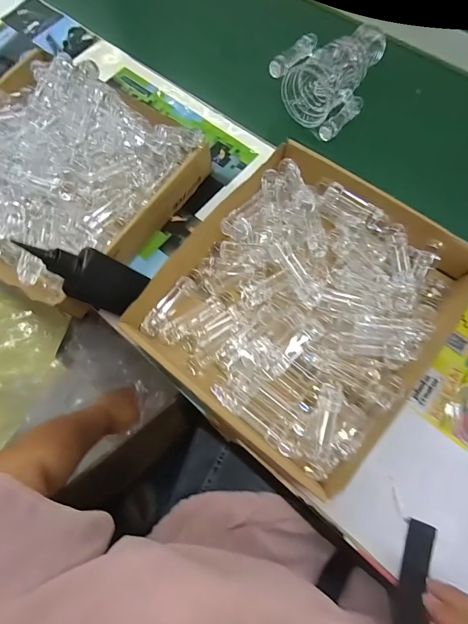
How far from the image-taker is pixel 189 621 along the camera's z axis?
0.659 ft

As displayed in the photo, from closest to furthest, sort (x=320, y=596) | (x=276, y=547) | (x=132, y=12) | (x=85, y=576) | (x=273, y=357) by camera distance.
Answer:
(x=85, y=576)
(x=320, y=596)
(x=273, y=357)
(x=276, y=547)
(x=132, y=12)

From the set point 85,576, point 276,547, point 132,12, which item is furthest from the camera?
point 132,12

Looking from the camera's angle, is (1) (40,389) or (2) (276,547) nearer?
(2) (276,547)

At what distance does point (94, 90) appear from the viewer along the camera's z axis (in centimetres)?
43.5

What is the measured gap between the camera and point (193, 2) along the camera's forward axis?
3.309 feet

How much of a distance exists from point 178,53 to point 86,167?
0.958 meters

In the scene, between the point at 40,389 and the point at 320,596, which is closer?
the point at 320,596

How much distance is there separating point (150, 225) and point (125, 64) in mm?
333

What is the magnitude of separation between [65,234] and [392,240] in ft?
1.259

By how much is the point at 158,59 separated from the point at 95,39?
2.184 ft

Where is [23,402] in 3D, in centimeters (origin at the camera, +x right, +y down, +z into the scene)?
(-35.7, 15.4, 56.4)

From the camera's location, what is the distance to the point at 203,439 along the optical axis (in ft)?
1.651

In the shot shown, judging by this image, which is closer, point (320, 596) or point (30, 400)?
point (320, 596)

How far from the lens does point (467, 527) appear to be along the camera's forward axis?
0.364 m

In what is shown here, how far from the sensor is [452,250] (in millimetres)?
369

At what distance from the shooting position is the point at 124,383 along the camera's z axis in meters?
0.659

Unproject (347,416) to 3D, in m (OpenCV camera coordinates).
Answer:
(0.119, 0.110, 0.347)

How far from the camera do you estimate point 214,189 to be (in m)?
0.467

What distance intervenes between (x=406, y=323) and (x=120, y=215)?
0.361 m

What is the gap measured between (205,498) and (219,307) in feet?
0.871

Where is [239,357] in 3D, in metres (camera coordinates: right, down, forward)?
(0.006, 0.049, 0.357)

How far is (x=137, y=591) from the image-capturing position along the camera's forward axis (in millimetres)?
206
